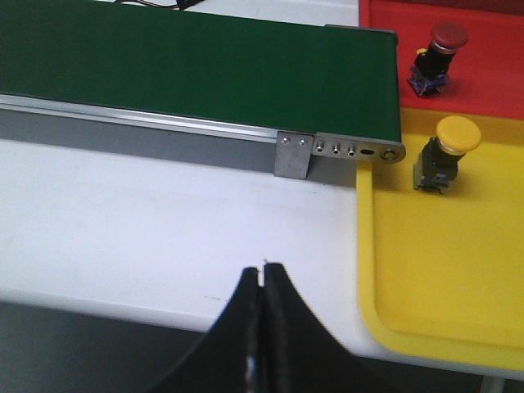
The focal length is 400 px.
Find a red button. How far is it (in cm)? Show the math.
Position in the image: (448, 34)
Edge pixels: (431, 29), (466, 40)
Size in pixels = √((466 - 431)² + (40 - 29)²) = 37 px
Real size ≈ 3.6 cm
Distance from the camera = focal length × real size / size in pixels = 400 × 3.6 / 37 = 38.9 cm
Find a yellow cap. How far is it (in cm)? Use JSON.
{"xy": [459, 134], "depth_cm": 34.6}
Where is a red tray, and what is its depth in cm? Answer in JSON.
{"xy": [486, 70], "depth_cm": 50.5}
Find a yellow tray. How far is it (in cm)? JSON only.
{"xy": [440, 257], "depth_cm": 36.5}
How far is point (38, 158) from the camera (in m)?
0.420
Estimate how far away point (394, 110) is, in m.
0.371
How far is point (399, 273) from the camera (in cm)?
35.6
